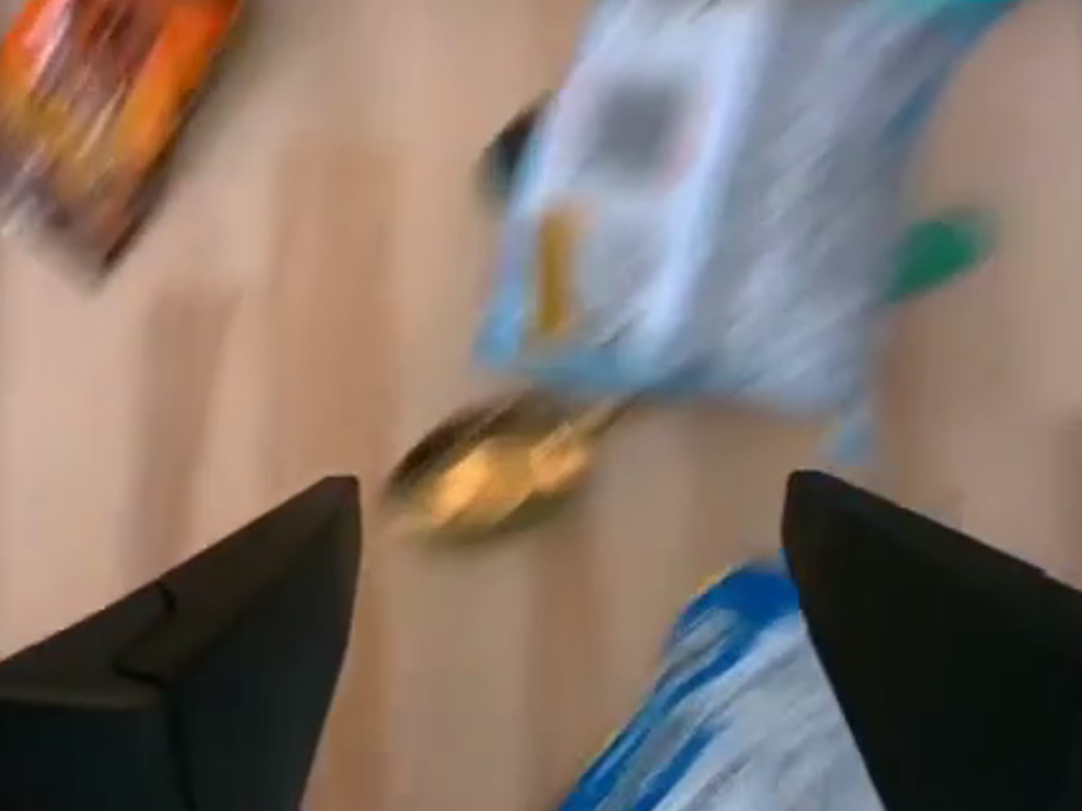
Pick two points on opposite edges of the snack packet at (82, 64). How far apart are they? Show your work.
Real span: about 6.4 cm
Edge pixels: (13, 25), (184, 122)
Apparent span = sqrt((184 - 13)^2 + (122 - 25)^2) = 197 px
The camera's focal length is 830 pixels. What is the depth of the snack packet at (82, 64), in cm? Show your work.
Distance from the camera = focal length * real span / apparent span = 830 * 6.4 / 197 = 27.0 cm
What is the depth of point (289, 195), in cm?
27.8
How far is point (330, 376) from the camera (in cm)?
27.0
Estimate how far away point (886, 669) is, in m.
0.083
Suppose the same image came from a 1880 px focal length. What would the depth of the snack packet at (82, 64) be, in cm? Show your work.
Distance from the camera = focal length * real span / apparent span = 1880 * 6.4 / 197 = 61.1 cm
